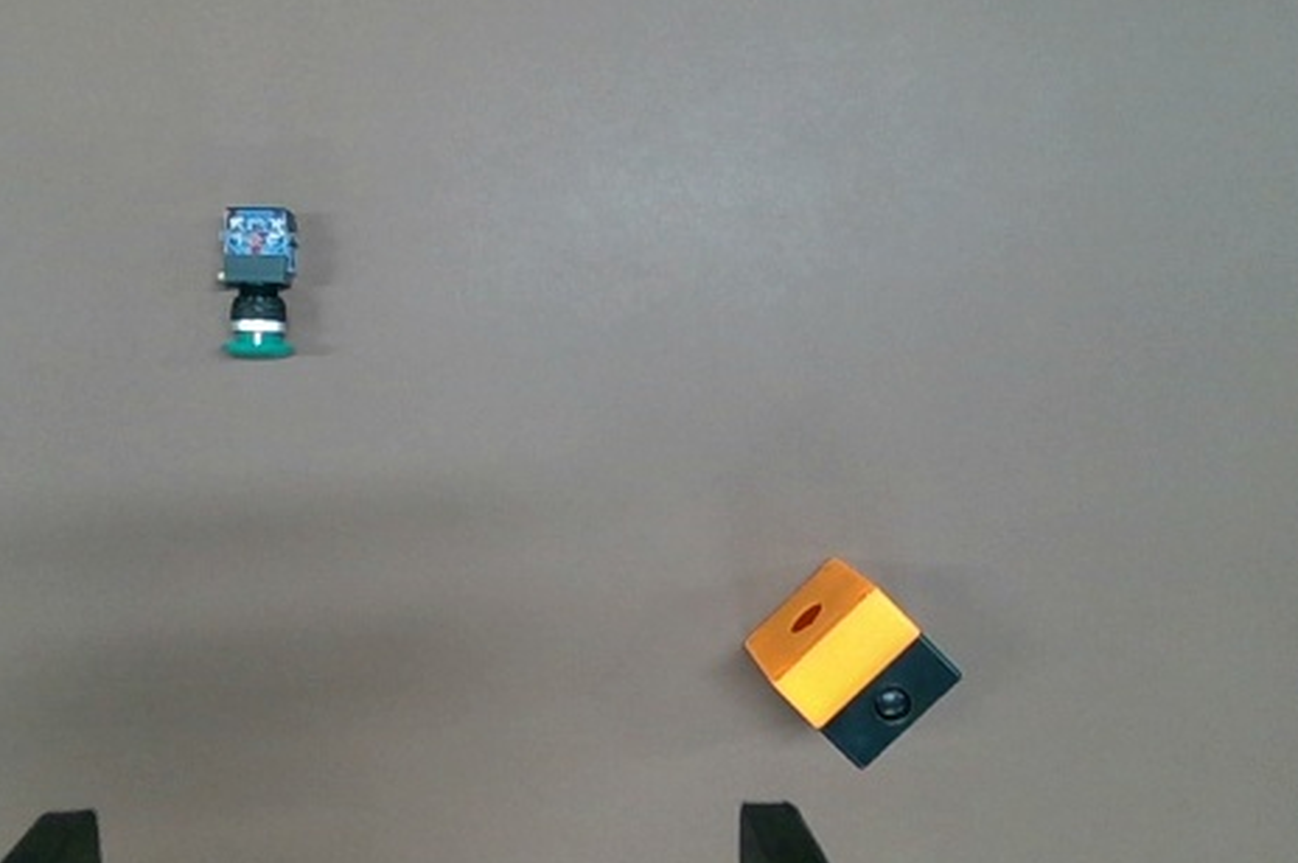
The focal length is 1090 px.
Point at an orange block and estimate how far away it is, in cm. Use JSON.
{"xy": [834, 637], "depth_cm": 54.3}
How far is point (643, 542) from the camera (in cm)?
61.7
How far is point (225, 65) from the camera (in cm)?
59.3
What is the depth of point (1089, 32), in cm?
58.2
